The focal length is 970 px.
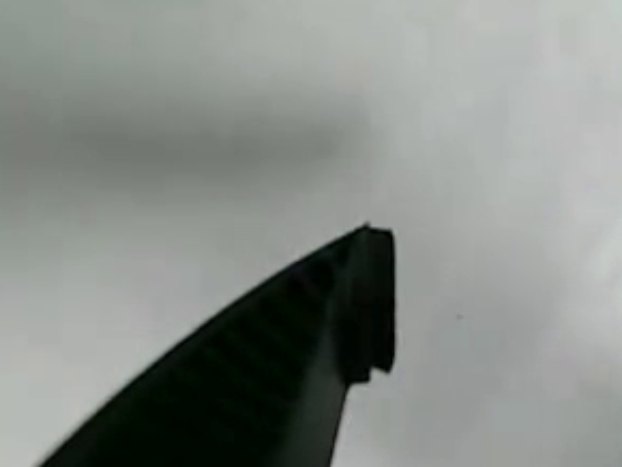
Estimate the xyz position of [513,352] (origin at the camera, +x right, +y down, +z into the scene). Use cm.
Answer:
(4.0, 2.4, 19.2)

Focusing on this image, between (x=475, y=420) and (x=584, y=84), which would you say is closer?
(x=584, y=84)

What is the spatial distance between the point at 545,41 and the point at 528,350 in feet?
0.227

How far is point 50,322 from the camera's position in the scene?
0.188 metres

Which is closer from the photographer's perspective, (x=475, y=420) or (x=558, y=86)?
(x=558, y=86)

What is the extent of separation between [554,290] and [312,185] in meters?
0.052

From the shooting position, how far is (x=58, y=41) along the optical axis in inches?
5.95

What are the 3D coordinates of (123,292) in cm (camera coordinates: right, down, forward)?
(-3.3, 1.0, 18.3)

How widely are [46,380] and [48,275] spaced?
2.7 centimetres

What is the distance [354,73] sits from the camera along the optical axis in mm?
153

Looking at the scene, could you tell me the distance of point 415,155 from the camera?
0.163 meters

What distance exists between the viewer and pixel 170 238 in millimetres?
175

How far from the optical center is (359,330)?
0.125 m

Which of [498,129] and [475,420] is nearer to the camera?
[498,129]

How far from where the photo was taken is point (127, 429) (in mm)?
99

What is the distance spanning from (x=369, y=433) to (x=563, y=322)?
0.048m

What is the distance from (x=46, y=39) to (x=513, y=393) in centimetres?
11.3

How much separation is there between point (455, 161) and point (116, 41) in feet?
0.190

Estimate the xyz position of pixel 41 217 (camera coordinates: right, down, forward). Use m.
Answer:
(-0.045, -0.003, 0.173)

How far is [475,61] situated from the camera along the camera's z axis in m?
0.151

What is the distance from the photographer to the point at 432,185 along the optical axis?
167mm
